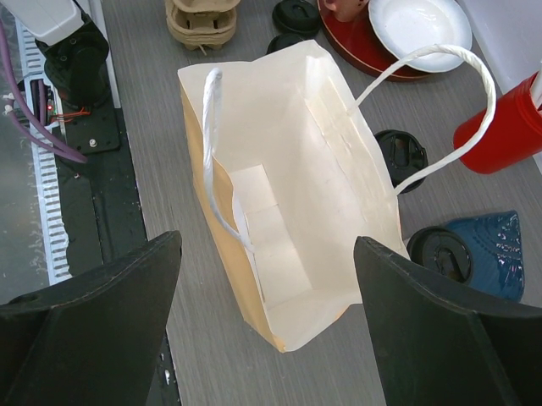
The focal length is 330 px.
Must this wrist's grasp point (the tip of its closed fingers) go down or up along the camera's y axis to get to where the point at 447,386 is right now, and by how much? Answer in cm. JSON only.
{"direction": "down", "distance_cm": 2.4}

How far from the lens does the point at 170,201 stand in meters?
0.482

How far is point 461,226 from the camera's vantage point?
0.521 meters

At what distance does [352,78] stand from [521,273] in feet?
1.391

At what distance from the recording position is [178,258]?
14.9 centimetres

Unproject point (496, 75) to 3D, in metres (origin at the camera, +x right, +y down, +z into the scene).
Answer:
(0.458, -0.259, 0.669)

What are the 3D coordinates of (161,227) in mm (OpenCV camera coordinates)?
(-157, 36, 470)

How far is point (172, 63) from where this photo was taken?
0.543 m

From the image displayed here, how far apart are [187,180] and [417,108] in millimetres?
431

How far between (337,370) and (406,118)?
1.426 ft

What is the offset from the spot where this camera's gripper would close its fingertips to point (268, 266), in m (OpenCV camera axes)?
(-0.002, 0.075, 0.332)

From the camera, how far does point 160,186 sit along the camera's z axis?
485mm

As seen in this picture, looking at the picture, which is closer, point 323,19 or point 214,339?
point 214,339

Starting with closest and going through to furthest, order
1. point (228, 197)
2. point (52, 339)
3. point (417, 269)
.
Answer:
point (52, 339) < point (417, 269) < point (228, 197)

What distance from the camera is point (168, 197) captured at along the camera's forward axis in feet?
1.586

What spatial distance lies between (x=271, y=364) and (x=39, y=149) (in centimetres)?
44.4

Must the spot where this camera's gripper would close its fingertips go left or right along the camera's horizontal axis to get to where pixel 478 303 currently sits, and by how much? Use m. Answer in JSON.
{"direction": "right", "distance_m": 0.048}

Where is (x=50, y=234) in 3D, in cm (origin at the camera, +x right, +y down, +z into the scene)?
(-29.7, 4.3, 44.0)

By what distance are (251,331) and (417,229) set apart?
0.309 m

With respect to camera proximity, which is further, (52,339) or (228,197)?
(228,197)

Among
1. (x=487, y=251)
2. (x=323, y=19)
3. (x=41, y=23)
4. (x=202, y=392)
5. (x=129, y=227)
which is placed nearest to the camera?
(x=41, y=23)

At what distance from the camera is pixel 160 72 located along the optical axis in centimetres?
53.5

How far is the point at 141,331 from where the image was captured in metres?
0.105

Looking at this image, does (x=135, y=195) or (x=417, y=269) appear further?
(x=135, y=195)

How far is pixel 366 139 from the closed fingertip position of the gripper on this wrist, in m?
0.154

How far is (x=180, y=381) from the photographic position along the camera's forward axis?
0.423m

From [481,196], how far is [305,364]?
0.417 m
